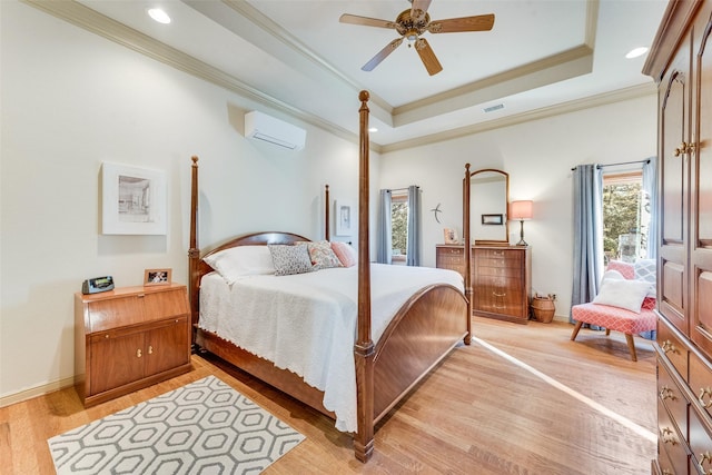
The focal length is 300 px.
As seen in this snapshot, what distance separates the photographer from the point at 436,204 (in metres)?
5.12

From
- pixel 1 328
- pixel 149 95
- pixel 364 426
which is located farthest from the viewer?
pixel 149 95

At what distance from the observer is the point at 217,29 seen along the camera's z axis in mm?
2559

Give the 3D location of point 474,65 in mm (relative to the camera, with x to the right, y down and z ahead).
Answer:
(1386, -2017, 3500)

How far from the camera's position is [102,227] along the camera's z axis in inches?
96.7

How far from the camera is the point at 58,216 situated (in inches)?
88.9

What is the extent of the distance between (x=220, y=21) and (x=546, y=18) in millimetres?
2890

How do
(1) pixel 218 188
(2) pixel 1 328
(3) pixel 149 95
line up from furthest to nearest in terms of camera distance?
1. (1) pixel 218 188
2. (3) pixel 149 95
3. (2) pixel 1 328

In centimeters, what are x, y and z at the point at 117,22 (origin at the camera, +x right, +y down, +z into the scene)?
(-199, -179, 250)

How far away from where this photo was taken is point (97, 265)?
2.45 meters

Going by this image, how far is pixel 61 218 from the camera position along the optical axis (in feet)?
7.45

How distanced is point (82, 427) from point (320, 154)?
384 cm

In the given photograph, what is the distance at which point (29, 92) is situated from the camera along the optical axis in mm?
2148

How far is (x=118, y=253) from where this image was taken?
2574 millimetres

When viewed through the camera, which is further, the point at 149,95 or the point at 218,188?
the point at 218,188

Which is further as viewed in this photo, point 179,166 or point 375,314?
point 179,166

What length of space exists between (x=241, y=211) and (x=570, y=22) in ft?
12.5

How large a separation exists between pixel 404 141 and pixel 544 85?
242 centimetres

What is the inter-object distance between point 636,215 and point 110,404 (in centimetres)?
565

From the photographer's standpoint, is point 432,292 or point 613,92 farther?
point 613,92

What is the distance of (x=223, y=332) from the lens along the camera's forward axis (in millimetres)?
2594

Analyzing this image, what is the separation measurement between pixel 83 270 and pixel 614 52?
5087 mm

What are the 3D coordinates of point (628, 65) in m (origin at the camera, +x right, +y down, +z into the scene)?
(2.79, -1.77, 3.06)
